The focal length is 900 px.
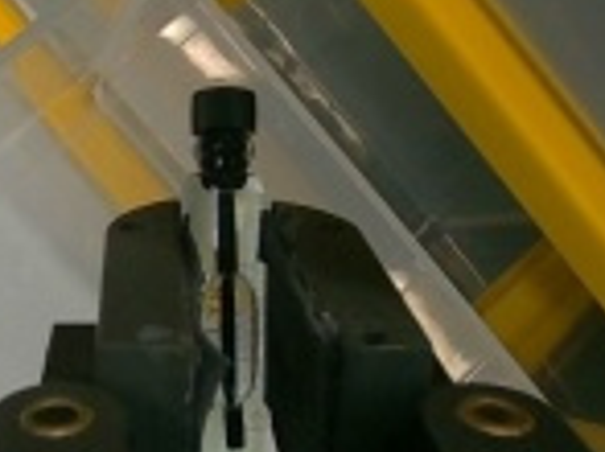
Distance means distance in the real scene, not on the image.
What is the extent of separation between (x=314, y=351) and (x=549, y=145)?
52 millimetres

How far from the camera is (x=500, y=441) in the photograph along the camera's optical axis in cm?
7.2

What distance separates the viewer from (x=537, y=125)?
0.385 ft

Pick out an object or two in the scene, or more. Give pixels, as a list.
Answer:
- small glass vial (224,154)

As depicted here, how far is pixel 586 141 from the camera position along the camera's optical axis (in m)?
0.120

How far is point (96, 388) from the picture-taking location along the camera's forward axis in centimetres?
7.3

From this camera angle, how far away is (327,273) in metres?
0.089

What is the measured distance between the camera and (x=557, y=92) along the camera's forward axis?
118 mm

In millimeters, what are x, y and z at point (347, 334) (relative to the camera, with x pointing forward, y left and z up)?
(78, -4, -9)

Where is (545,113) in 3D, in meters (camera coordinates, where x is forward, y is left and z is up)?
(0.118, -0.030, 0.014)

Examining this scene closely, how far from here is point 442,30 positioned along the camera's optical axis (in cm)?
11.4

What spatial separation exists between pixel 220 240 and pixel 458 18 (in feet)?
0.141

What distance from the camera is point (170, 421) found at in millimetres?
76

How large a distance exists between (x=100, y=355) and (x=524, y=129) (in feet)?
0.213
